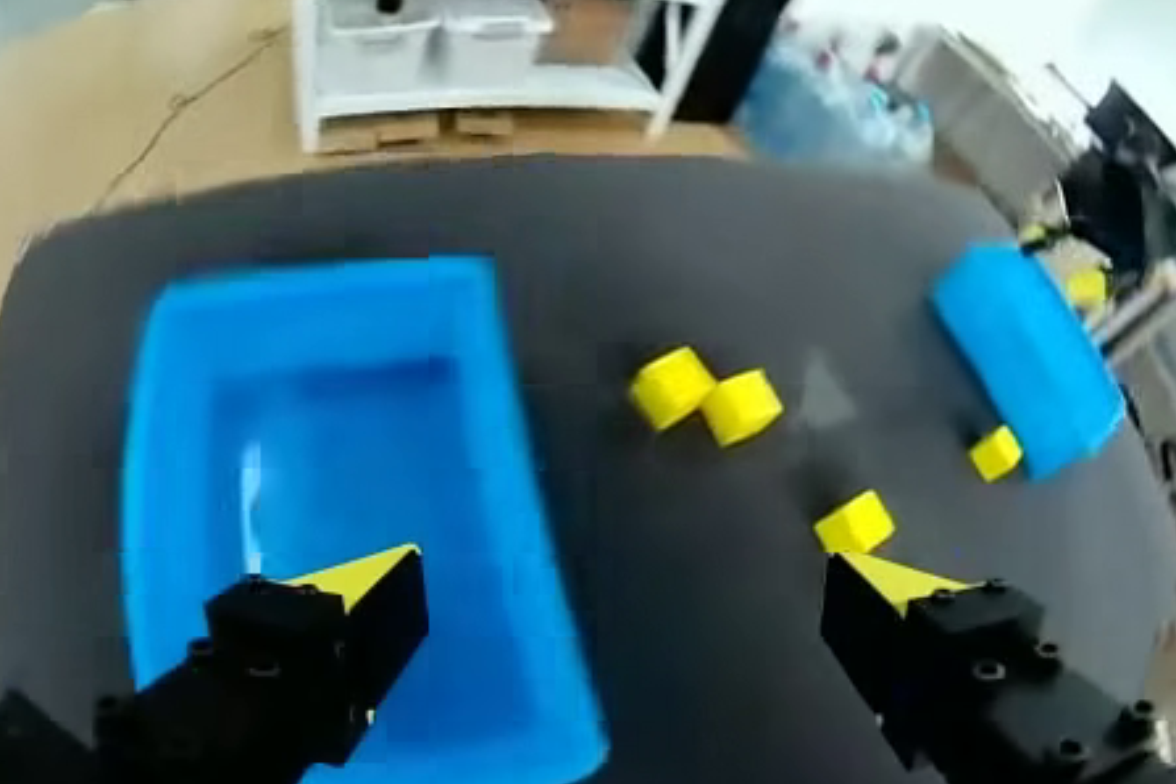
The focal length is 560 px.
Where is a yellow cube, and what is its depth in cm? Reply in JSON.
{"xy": [669, 388], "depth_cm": 30.7}
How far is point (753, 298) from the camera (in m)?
0.407
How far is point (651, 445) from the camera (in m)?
0.313
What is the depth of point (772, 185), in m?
0.508
